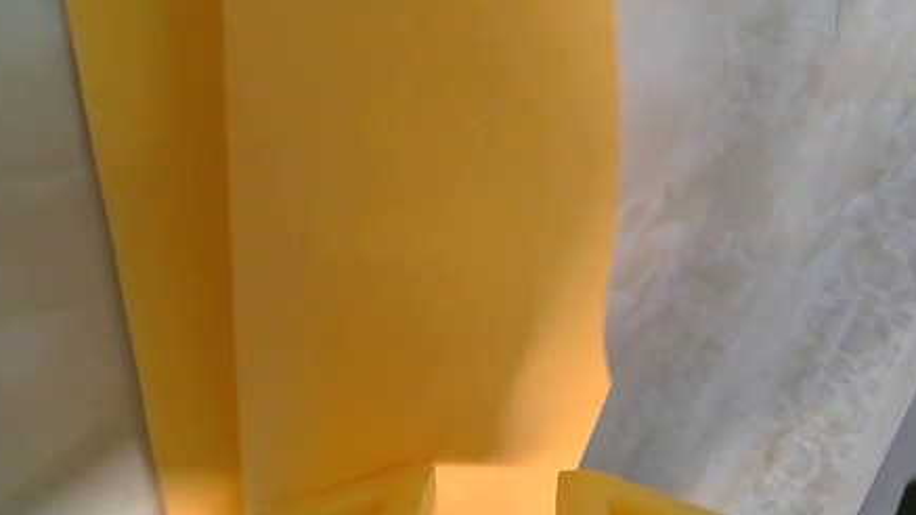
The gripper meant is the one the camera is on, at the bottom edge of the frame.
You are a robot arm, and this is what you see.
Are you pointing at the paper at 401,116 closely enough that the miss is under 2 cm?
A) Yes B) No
B
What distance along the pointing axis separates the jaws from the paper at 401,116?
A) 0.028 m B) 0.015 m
B
